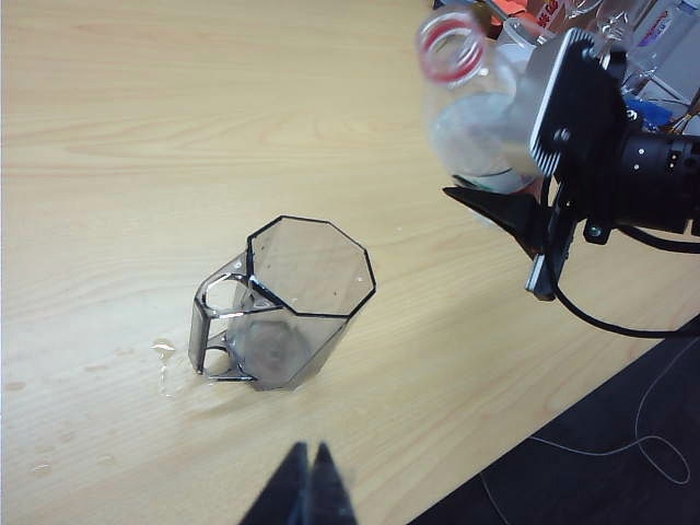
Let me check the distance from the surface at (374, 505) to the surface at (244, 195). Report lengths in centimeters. 29
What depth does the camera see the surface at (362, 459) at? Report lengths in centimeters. 33
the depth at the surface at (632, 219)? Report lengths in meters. 0.30
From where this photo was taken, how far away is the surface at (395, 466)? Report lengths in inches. 13
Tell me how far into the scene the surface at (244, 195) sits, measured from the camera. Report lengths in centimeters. 46
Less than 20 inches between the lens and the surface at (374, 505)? Yes.
